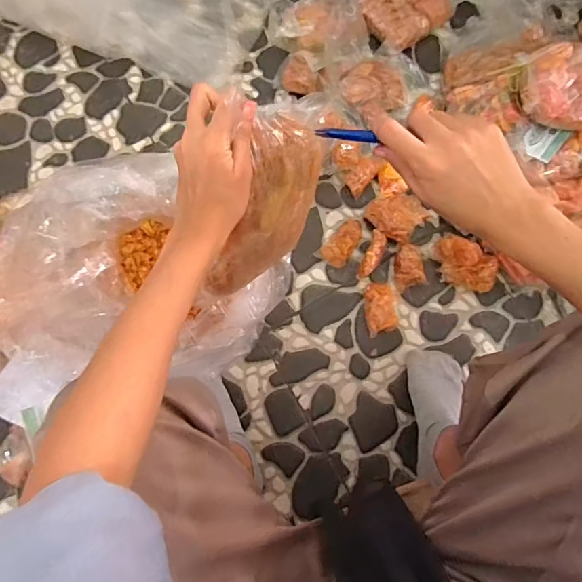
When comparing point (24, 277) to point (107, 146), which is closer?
point (24, 277)

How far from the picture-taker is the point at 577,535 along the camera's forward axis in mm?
359

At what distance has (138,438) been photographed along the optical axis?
0.292 metres

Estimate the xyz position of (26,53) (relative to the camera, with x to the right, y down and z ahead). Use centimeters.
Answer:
(-52.2, -46.8, 87.1)

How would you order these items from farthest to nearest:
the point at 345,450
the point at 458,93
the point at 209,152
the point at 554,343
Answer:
the point at 458,93, the point at 345,450, the point at 554,343, the point at 209,152

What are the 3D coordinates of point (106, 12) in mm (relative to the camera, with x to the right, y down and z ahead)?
(-345, -520, 820)

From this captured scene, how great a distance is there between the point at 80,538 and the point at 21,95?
90.4 cm

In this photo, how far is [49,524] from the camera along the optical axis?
233 millimetres

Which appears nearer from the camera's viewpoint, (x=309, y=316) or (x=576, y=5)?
(x=309, y=316)

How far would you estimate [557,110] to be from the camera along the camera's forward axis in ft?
2.237

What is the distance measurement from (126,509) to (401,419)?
1.762 feet

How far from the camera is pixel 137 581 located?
23.7 centimetres

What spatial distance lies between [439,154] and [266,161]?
142 mm

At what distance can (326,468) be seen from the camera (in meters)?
0.704

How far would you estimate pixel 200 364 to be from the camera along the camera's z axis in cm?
68.1

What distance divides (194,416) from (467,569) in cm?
27.8

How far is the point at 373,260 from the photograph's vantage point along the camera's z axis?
73.8 centimetres

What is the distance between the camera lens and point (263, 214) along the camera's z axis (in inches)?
17.08

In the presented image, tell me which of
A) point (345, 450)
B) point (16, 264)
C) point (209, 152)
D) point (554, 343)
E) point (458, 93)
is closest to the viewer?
point (209, 152)

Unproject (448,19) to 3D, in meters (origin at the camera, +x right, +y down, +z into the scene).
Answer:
(0.309, -0.535, 0.865)

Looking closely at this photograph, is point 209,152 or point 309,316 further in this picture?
point 309,316

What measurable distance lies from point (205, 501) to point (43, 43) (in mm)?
930

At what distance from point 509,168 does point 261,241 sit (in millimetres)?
244
